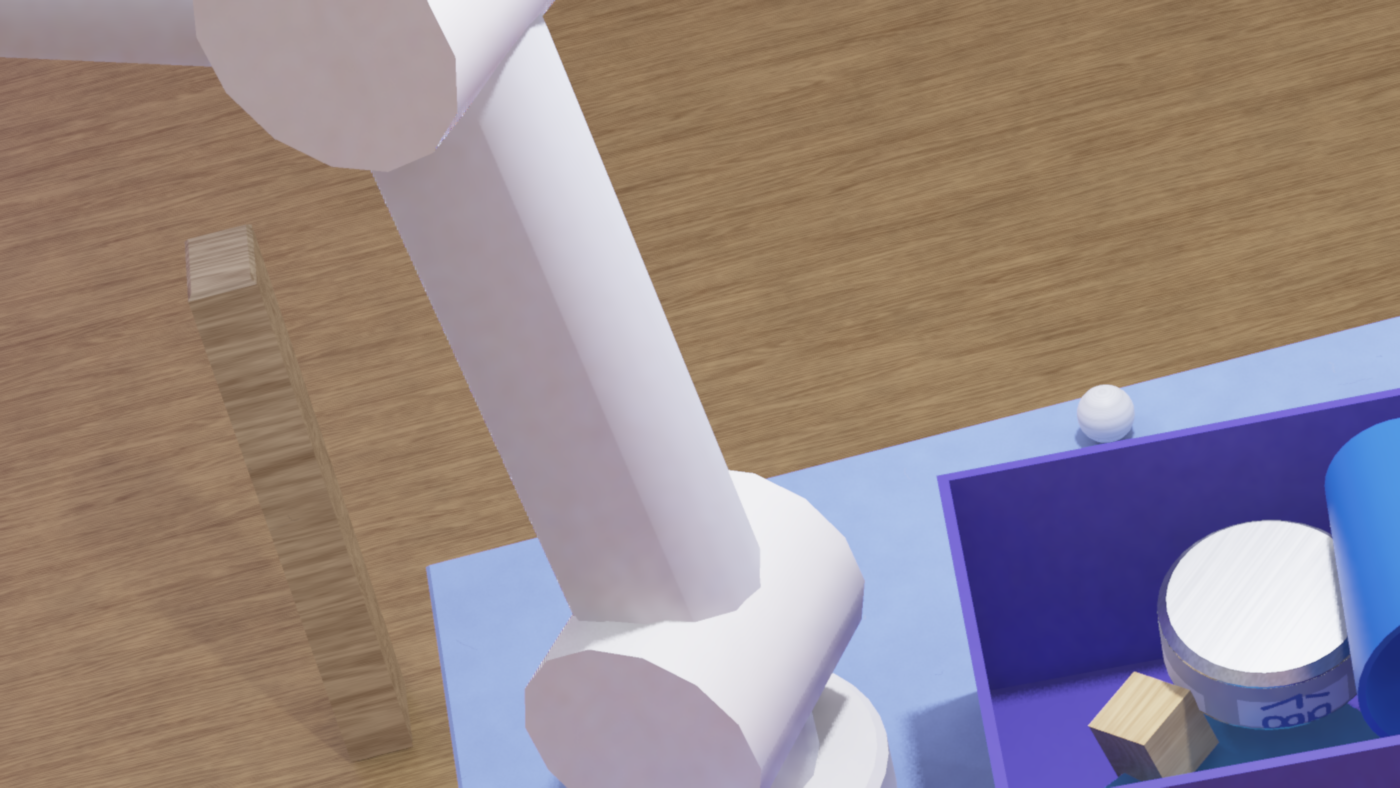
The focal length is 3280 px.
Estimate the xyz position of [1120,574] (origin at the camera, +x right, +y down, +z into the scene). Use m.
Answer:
(0.175, 0.075, 1.367)

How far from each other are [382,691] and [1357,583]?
66.60 inches

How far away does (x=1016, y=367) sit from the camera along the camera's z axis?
3.131 meters

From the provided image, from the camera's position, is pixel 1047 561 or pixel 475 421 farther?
pixel 475 421

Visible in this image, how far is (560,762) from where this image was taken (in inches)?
51.29

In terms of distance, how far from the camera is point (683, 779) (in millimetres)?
1278

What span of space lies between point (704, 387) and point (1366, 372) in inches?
67.06

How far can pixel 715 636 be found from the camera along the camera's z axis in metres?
1.257

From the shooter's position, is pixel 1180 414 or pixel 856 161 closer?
pixel 1180 414

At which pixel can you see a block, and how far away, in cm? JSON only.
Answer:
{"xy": [1153, 730], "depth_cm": 127.8}

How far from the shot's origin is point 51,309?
3544 mm

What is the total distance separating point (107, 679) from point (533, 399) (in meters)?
1.902

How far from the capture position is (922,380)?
314.3 centimetres

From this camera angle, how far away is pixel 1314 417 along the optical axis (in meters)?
1.323

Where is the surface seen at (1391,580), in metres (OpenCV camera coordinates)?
(0.253, 0.068, 1.201)

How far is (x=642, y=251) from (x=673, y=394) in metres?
2.191

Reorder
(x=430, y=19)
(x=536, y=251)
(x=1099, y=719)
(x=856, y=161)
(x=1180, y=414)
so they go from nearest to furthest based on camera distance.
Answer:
(x=430, y=19) → (x=536, y=251) → (x=1099, y=719) → (x=1180, y=414) → (x=856, y=161)

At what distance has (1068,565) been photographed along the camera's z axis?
4.469 feet
